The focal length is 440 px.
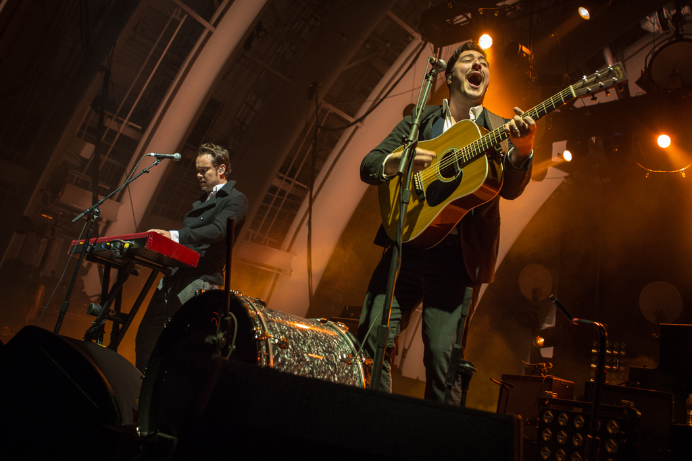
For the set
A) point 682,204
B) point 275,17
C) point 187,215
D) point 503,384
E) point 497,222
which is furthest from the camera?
point 682,204

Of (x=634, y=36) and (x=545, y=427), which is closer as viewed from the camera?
(x=545, y=427)

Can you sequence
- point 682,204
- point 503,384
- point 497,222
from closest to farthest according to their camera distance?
point 497,222 → point 503,384 → point 682,204

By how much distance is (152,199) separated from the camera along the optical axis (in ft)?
20.7

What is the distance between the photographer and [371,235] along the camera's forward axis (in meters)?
8.37

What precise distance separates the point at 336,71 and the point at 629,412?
561 cm

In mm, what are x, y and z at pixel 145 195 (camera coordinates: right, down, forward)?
(-2868, -503, 6266)

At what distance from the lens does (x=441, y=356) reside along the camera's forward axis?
187cm

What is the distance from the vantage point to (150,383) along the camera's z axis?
195cm

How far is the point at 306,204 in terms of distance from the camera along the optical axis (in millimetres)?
7766

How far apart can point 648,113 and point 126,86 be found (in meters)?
7.75

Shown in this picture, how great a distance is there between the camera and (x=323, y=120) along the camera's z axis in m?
7.33

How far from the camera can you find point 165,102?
6.03 m

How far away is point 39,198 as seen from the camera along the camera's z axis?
5.52 meters

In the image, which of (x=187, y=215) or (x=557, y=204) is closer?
(x=187, y=215)

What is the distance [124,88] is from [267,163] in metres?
2.18

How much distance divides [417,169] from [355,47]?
493cm

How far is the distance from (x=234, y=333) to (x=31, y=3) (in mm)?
5054

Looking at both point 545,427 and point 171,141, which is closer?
point 545,427

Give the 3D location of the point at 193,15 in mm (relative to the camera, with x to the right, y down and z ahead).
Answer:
(-2014, -2849, 5785)

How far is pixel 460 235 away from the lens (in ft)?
6.64

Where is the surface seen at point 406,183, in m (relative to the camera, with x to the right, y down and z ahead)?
(0.27, -0.21, 1.95)

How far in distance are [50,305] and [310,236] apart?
3918 mm
